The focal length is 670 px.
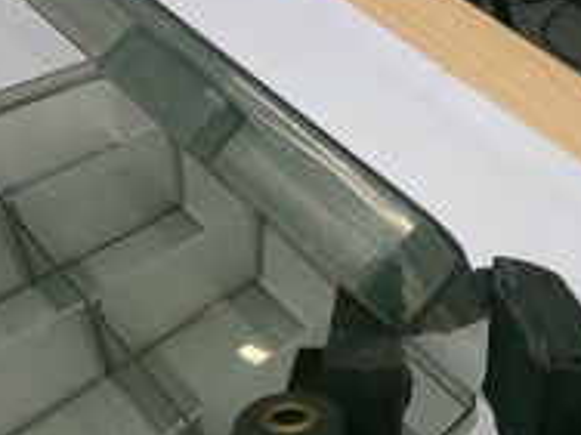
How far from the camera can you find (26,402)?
0.210 m

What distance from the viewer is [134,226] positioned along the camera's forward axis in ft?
0.893

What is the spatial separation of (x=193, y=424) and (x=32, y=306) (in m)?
0.097

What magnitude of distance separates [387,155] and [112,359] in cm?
15.7

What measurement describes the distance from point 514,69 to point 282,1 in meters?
0.145

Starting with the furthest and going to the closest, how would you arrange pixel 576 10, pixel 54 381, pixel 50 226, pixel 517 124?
pixel 576 10
pixel 517 124
pixel 50 226
pixel 54 381

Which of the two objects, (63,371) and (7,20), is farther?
(7,20)

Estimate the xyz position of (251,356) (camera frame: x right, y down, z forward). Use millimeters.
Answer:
(-13, 49, 237)

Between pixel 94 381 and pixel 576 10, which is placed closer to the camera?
pixel 94 381

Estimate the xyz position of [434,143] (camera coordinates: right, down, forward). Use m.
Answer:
(0.070, -0.036, 0.322)

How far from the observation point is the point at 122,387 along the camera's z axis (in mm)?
227

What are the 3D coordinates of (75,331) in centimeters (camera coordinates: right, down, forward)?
(-6.1, 3.4, 20.4)

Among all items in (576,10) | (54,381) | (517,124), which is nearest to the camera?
(54,381)

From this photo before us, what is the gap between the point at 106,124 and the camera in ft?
0.963

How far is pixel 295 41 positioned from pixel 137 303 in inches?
7.91

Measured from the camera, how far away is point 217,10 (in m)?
0.383

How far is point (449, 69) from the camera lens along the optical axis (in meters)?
0.403

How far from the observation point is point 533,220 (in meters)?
0.290

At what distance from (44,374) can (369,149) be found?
0.173 m

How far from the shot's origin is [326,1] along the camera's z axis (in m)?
0.399

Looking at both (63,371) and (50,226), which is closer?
(63,371)

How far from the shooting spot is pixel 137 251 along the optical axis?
0.873ft

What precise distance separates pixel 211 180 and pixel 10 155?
77 mm
